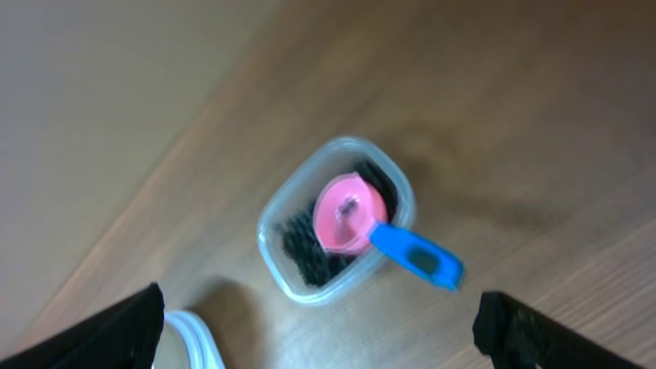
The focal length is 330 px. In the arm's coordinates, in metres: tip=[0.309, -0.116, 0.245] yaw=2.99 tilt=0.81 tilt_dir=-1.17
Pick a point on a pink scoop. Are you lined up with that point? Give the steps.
Pink scoop: pixel (350, 210)
Where the gripper would land if lowered vertically: (438, 282)
Gap right in the image ≈ -0.098 m
Gap up in the image ≈ 0.067 m
Image right, in the arm's axes = (cos(yaw), sin(yaw)) = (cos(2.99), sin(2.99)) = (-0.989, 0.151)
Image up, in the arm's axes = (-sin(yaw), cos(yaw)) = (-0.151, -0.989)
Move = gap right * image right + gap up * image up = -0.098 * (-0.989, 0.151) + 0.067 * (-0.151, -0.989) = (0.087, -0.081) m
Target = tip + move = (0.309, -0.116) + (0.087, -0.081) = (0.396, -0.197) m
Distance to move = sqrt(0.087^2 + (-0.081)^2) = 0.119 m
Lined up (within 0.02 m)? 0.119 >= 0.02, so no
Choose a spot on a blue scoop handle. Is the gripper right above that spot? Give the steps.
Blue scoop handle: pixel (406, 247)
Where the gripper would land if lowered vertically: (438, 282)
Gap right in the image ≈ -0.023 m
Gap up in the image ≈ 0.025 m
Image right, in the arm's axes = (cos(yaw), sin(yaw)) = (cos(2.99), sin(2.99)) = (-0.989, 0.151)
Image up, in the arm's axes = (-sin(yaw), cos(yaw)) = (-0.151, -0.989)
Move = gap right * image right + gap up * image up = -0.023 * (-0.989, 0.151) + 0.025 * (-0.151, -0.989) = (0.019, -0.028) m
Target = tip + move = (0.309, -0.116) + (0.019, -0.028) = (0.328, -0.144) m
Distance to move = sqrt(0.019^2 + (-0.028)^2) = 0.034 m
Lined up (within 0.02 m)? 0.034 >= 0.02, so no
